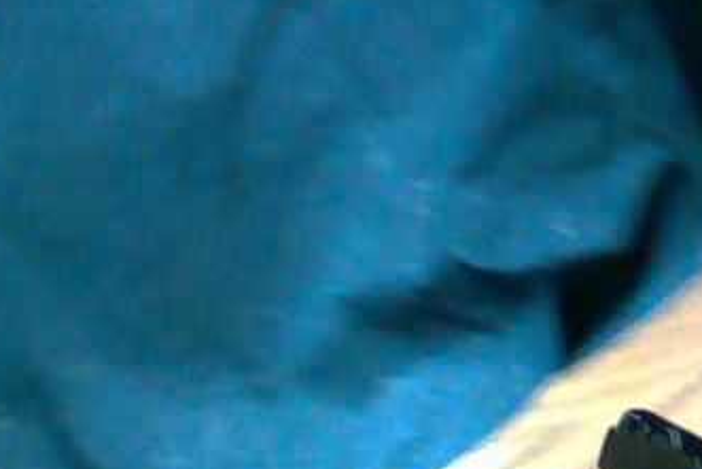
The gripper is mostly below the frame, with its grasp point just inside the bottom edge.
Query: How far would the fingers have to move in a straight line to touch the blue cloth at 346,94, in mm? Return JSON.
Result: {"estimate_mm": 144}
